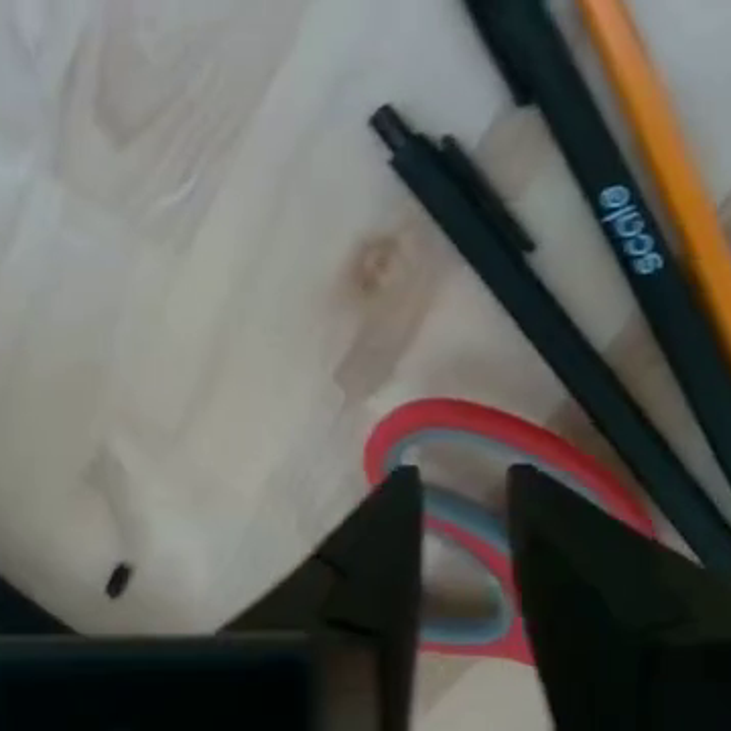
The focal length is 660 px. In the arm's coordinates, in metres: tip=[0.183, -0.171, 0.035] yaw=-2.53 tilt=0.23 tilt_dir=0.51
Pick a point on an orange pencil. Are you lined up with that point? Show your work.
Orange pencil: pixel (624, 57)
Going straight down, the gripper lands at: (487, 389)
Offset right in the picture ≈ 0.024 m
Offset up in the picture ≈ 0.070 m
Picture right, in the arm's axes = (cos(yaw), sin(yaw)) = (cos(-2.53), sin(-2.53)) = (-0.819, -0.574)
Picture up, in the arm's axes = (-sin(yaw), cos(yaw)) = (0.574, -0.819)
Move = offset right * picture right + offset up * picture up = 0.024 * (-0.819, -0.574) + 0.070 * (0.574, -0.819) = (0.021, -0.071) m
New position = tip + move = (0.183, -0.171) + (0.021, -0.071) = (0.204, -0.242) m
Length of the move = sqrt(0.021^2 + (-0.071)^2) = 0.074 m
Lined up (within 0.02 m)? 0.074 >= 0.02, so no
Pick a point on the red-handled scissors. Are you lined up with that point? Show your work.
Red-handled scissors: pixel (435, 419)
Going straight down, the gripper lands at: (487, 389)
Offset right in the picture ≈ -0.012 m
Offset up in the picture ≈ -0.006 m
Picture right, in the arm's axes = (cos(yaw), sin(yaw)) = (cos(-2.53), sin(-2.53)) = (-0.819, -0.574)
Picture up, in the arm's axes = (-sin(yaw), cos(yaw)) = (0.574, -0.819)
Move = offset right * picture right + offset up * picture up = -0.012 * (-0.819, -0.574) + (-0.006) * (0.574, -0.819) = (0.006, 0.012) m
New position = tip + move = (0.183, -0.171) + (0.006, 0.012) = (0.189, -0.159) m
Length of the move = sqrt(0.006^2 + 0.012^2) = 0.013 m
Lined up (within 0.02 m)? 0.013 < 0.02, so yes
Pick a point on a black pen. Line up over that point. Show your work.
Black pen: pixel (453, 191)
Going straight down, the gripper lands at: (487, 389)
Offset right in the picture ≈ -0.009 m
Offset up in the picture ≈ 0.045 m
Picture right, in the arm's axes = (cos(yaw), sin(yaw)) = (cos(-2.53), sin(-2.53)) = (-0.819, -0.574)
Picture up, in the arm's axes = (-sin(yaw), cos(yaw)) = (0.574, -0.819)
Move = offset right * picture right + offset up * picture up = -0.009 * (-0.819, -0.574) + 0.045 * (0.574, -0.819) = (0.033, -0.032) m
New position = tip + move = (0.183, -0.171) + (0.033, -0.032) = (0.216, -0.203) m
Length of the move = sqrt(0.033^2 + (-0.032)^2) = 0.046 m
Lined up already (within 0.02 m)? 0.046 >= 0.02, so no
